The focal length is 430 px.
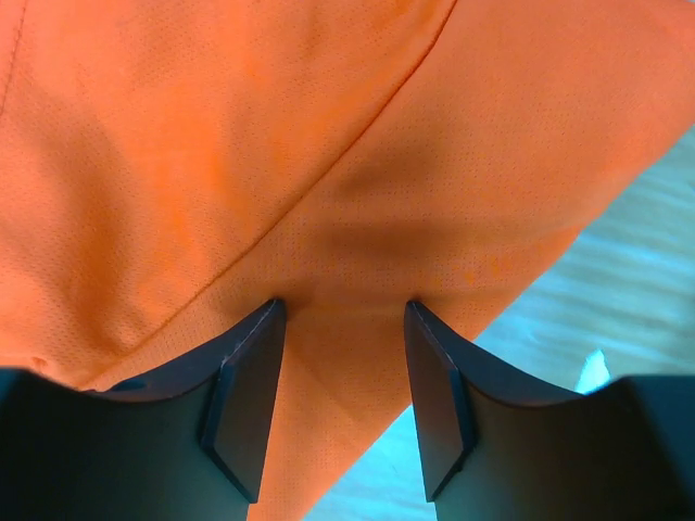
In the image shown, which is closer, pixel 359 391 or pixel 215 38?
pixel 215 38

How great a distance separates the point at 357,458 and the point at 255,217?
99 millimetres

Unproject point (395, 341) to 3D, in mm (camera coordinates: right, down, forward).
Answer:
(17, 30, 156)

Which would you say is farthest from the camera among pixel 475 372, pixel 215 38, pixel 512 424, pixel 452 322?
pixel 452 322

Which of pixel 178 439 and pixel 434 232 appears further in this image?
pixel 434 232

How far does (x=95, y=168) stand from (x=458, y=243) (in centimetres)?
12.6

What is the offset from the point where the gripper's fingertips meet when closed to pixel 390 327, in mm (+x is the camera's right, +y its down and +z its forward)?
(18, 6, 6)

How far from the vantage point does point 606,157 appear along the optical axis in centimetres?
14.4

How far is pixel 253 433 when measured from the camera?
0.105 meters

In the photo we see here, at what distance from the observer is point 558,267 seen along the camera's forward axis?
0.507 feet

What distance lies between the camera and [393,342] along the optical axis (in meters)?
0.156

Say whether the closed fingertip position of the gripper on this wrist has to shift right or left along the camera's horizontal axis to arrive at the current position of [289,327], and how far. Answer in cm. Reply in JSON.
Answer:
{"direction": "left", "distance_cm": 1.9}

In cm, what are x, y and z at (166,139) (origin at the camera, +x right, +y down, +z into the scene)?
(-6.1, -4.0, 14.0)

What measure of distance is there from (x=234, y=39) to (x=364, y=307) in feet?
0.322

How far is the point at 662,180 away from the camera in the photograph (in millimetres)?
148

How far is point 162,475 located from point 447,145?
0.123 meters

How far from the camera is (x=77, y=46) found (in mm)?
133

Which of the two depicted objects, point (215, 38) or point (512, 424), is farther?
point (215, 38)

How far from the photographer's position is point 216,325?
0.152m

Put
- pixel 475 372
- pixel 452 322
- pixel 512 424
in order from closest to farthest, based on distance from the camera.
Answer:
pixel 512 424 → pixel 475 372 → pixel 452 322

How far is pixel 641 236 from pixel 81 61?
0.199 meters

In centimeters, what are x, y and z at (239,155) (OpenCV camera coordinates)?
(-3.7, -3.5, 14.2)

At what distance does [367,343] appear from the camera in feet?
0.512

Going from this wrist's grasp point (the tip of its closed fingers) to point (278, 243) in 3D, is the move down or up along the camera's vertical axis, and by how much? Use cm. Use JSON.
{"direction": "up", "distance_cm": 2.4}

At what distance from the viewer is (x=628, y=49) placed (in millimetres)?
136

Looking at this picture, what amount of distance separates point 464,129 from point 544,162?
0.030m

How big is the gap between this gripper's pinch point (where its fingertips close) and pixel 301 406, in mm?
41
